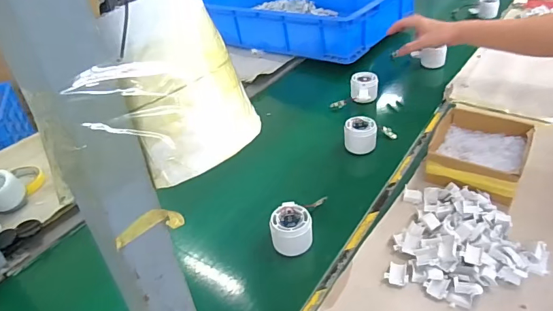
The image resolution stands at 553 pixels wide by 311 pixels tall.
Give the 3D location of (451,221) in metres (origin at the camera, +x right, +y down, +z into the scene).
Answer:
(0.245, 0.092, 0.579)

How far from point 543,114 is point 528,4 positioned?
741 millimetres

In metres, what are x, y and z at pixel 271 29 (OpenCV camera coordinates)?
(-0.012, -0.345, 1.144)

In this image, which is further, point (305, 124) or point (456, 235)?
point (305, 124)

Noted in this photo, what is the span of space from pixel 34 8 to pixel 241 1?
1.460 meters

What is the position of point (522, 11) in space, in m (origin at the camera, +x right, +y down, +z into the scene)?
(0.769, -0.451, 1.280)

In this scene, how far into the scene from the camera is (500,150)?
700 millimetres

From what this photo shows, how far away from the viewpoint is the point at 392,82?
116.1 cm

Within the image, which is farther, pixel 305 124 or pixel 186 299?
pixel 305 124

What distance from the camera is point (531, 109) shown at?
0.813 metres

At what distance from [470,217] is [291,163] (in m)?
0.326

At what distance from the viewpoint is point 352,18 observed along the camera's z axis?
3.343 ft

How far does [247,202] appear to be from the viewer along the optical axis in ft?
2.343

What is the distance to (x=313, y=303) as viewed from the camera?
523 mm

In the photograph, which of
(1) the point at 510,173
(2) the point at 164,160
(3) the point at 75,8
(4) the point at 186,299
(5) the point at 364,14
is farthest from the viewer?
(5) the point at 364,14

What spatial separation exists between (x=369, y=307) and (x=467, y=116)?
0.436m

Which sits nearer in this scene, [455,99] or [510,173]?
[510,173]

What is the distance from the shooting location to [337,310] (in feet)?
1.650

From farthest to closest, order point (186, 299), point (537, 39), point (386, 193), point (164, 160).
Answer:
point (537, 39) → point (386, 193) → point (186, 299) → point (164, 160)

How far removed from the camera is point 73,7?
0.545 ft

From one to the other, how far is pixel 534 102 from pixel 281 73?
582mm

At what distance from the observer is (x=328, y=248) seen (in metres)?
0.654
